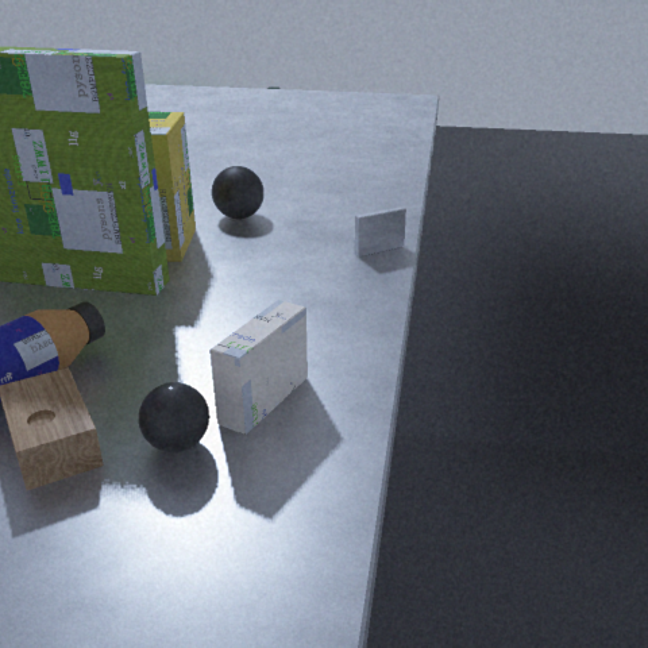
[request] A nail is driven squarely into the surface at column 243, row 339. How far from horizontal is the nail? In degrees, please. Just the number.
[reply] 90
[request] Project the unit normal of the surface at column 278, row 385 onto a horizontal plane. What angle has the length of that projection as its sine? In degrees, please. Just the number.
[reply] 90
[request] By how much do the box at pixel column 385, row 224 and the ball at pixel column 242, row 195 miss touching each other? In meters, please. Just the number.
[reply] 0.13
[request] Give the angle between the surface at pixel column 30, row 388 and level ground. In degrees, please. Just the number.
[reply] 0
